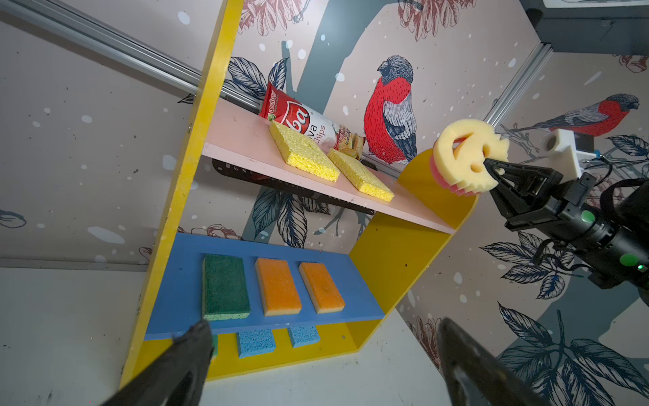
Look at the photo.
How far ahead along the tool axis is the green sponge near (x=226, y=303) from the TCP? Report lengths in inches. 7.8 inches
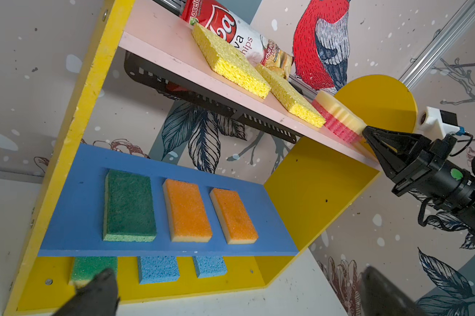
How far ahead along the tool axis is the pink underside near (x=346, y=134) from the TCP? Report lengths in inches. 11.9 inches
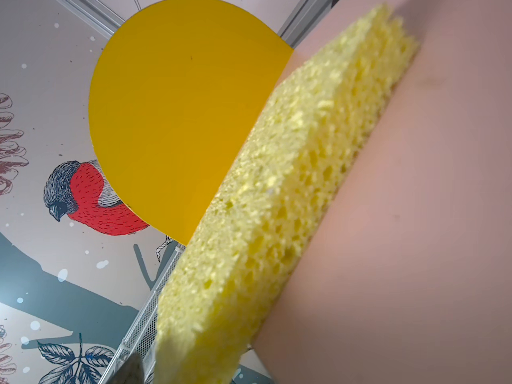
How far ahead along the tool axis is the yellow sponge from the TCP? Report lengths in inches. 0.6 inches
